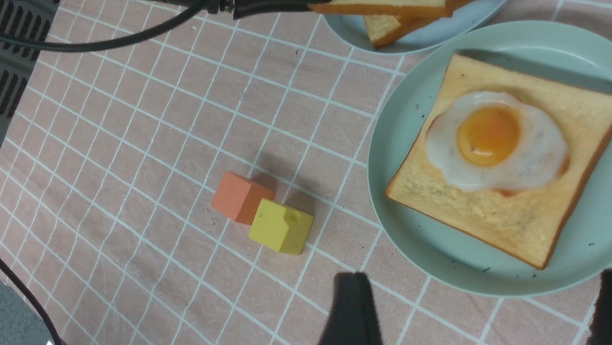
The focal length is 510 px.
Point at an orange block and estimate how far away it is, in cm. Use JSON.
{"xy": [240, 193], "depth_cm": 43.6}
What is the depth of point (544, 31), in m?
0.347
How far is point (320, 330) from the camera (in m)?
0.407
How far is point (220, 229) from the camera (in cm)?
48.6
